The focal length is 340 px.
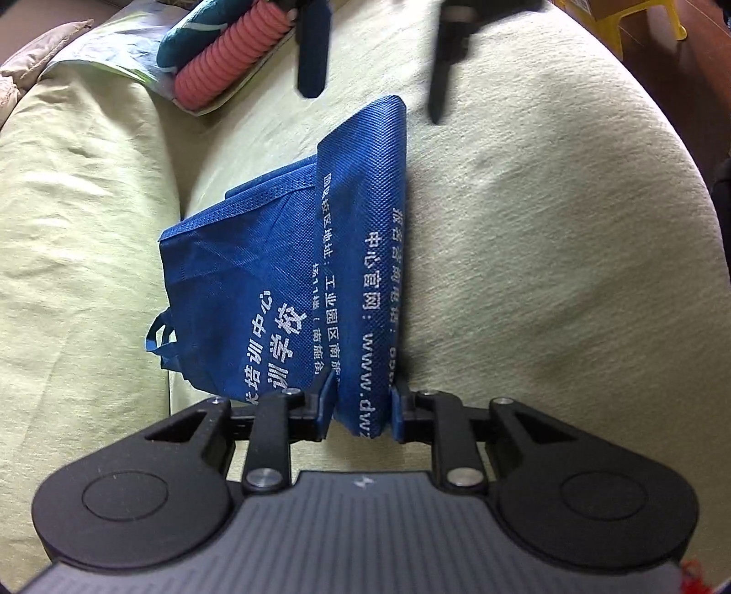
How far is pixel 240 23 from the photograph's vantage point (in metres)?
0.354

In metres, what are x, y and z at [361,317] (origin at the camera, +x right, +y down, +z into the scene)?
(-0.003, 0.007, 0.129)

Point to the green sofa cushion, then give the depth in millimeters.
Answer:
(526, 229), 118 millimeters

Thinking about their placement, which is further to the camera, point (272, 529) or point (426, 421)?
point (426, 421)

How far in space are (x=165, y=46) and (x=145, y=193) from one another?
0.989ft

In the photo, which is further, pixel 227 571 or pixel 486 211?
pixel 486 211

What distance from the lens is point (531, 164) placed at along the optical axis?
0.119 metres

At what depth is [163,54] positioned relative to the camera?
1.303 ft

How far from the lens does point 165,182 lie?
416mm

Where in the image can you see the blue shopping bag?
[320,283]

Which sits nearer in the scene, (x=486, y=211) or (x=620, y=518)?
(x=620, y=518)

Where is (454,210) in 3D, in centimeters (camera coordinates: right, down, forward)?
(3.7, -3.9, 14.0)

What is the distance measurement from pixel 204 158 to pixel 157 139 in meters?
0.101

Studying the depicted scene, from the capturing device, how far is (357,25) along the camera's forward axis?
0.242m

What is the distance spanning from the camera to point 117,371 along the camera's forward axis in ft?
0.992

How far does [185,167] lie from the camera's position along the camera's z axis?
44.8 cm

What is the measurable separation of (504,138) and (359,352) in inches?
4.36

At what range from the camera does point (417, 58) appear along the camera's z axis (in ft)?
0.578

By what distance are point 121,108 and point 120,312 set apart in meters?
0.342
